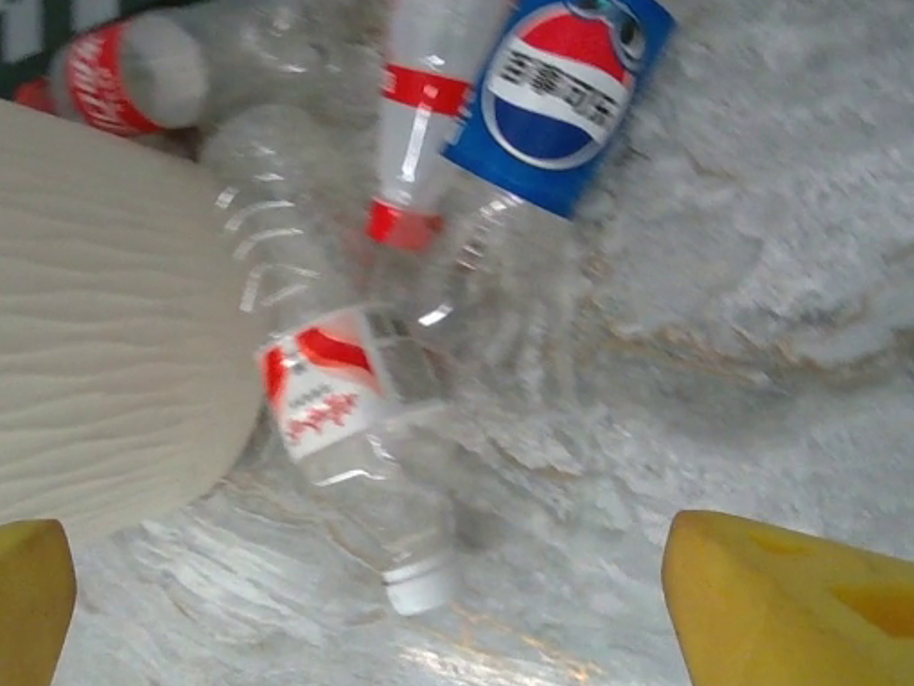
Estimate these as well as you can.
Once the picture is rotated 180 degrees, which would have the larger top-origin y pixel value, the red-and-white label at <349, 374> or the blue Pepsi label at <568, 69>? Answer: the blue Pepsi label
If a vertical line swept across the image from right to left, which would it hit last: the red-and-white label at <349, 374> or the blue Pepsi label at <568, 69>? Answer: the red-and-white label
If objects were handed over in order from the top of the image to the bottom, which of the red-and-white label at <349, 374> or the blue Pepsi label at <568, 69> would be handed over first? Answer: the blue Pepsi label
Approaching the blue Pepsi label at <568, 69> to sweep it over to the red-and-white label at <349, 374>: come at it from the left or right, in camera terms? Answer: right
